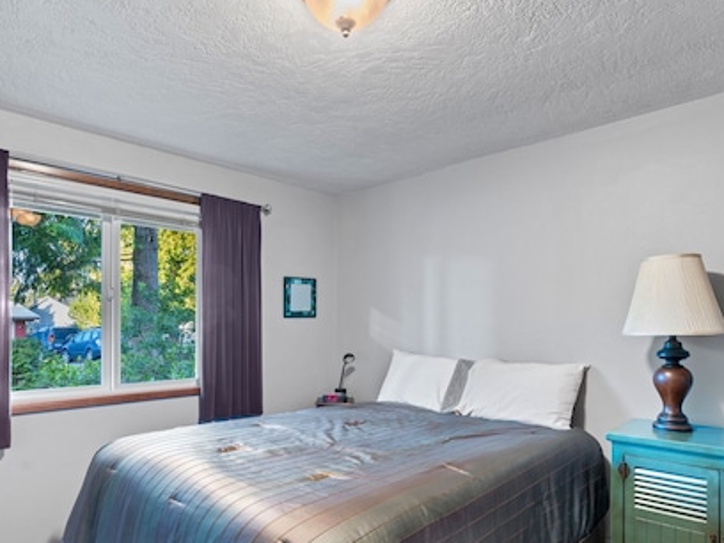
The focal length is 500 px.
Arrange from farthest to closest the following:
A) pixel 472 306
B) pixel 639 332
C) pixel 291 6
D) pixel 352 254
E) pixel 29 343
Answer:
1. pixel 352 254
2. pixel 472 306
3. pixel 29 343
4. pixel 639 332
5. pixel 291 6

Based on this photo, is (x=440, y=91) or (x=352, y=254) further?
(x=352, y=254)

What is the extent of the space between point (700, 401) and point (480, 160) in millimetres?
1907

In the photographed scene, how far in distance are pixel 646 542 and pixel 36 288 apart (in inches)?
131

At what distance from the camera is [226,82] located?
7.63 feet

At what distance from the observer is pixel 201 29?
6.27ft

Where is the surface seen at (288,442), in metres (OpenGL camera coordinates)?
(-0.34, -0.79, -2.22)

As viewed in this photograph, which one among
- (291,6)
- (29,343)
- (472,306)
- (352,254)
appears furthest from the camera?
(352,254)

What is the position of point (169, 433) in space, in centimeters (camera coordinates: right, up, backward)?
(-91, -77, -228)

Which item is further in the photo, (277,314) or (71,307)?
(277,314)

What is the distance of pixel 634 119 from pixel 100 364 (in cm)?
336

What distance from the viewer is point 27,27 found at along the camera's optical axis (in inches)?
74.8

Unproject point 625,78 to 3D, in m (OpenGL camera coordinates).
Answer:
(1.18, 0.85, -2.33)

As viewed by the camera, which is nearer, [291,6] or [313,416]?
[291,6]

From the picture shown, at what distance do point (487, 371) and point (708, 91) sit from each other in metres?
1.82

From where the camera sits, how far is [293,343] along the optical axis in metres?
3.88

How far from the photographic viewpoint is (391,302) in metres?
3.86

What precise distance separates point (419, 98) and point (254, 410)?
2.34 m

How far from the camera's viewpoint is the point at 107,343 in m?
2.99

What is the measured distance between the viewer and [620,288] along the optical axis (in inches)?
108

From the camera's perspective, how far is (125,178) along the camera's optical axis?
3061 millimetres

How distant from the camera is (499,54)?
210 centimetres

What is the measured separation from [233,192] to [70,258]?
1.16 metres
